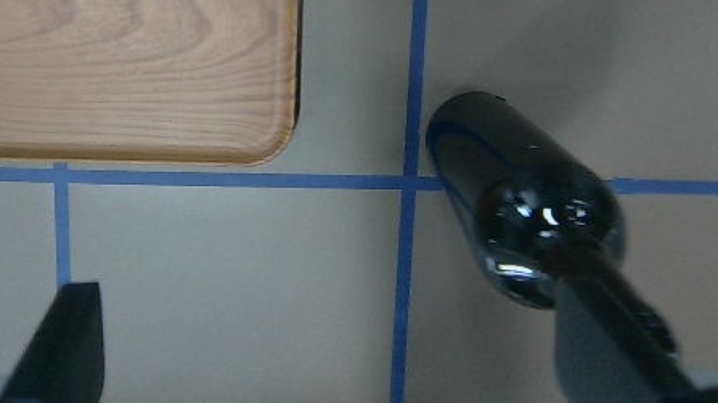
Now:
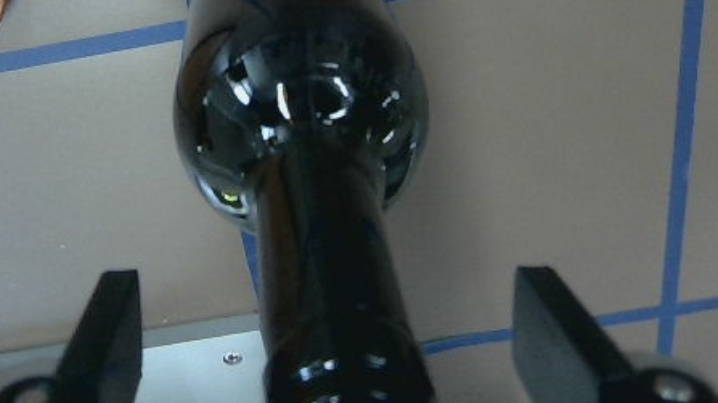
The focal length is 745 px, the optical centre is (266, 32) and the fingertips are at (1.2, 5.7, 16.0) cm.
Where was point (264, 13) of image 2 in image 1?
[524, 169]
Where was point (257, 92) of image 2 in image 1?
[535, 211]
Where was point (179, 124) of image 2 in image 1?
[472, 228]
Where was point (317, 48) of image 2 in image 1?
[568, 191]
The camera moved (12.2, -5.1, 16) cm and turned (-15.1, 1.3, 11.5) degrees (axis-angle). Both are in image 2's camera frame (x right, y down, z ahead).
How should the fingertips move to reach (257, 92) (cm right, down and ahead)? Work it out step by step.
Same point in image 1: (535, 211)
Lens distortion: small
Corrected for the turn = (535, 211) rotated by (15.1, -1.3, -11.5) degrees = (521, -42)
Parallax in x = 521 - 257 = 264 px
Pixels from centre = 521 - 266 = 255 px
Depth = (focal length × move right - pixels from centre × move ahead) / parallax = (745 × 12.2 - 255 × 16) / 264 = (9089 - 4080) / 264 = 5009 / 264 = 19.0 cm
Right of the camera = (x - centre x) × depth / focal length = (257 - 266) × 19.0 / 745 = -0.2 cm
Down from the camera = (y - centre y) × depth / focal length = (92 - 32) × 19.0 / 745 = 1.5 cm
From the fingertips = (right, down, depth) - fingertips = (-0.2, 1.5, 19.0) - (1.2, 5.7, 16.0) = (-1.4, -4.2, 3.0) cm
If I closed now, would that point be between the fingertips? no
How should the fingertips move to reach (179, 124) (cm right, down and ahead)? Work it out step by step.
Same point in image 1: (472, 228)
Lens distortion: small
Corrected for the turn = (472, 228) rotated by (15.1, -1.3, -11.5) degrees = (463, -13)
Parallax in x = 463 - 179 = 284 px
Pixels from centre = 463 - 266 = 197 px
Depth = (focal length × move right - pixels from centre × move ahead) / parallax = (745 × 12.2 - 197 × 16) / 284 = (9089 - 3152) / 284 = 5937 / 284 = 20.9 cm
Right of the camera = (x - centre x) × depth / focal length = (179 - 266) × 20.9 / 745 = -2.4 cm
Down from the camera = (y - centre y) × depth / focal length = (124 - 32) × 20.9 / 745 = 2.6 cm
From the fingertips = (right, down, depth) - fingertips = (-2.4, 2.6, 20.9) - (1.2, 5.7, 16.0) = (-3.6, -3.1, 4.9) cm
If I closed now, would that point be between the fingertips? no
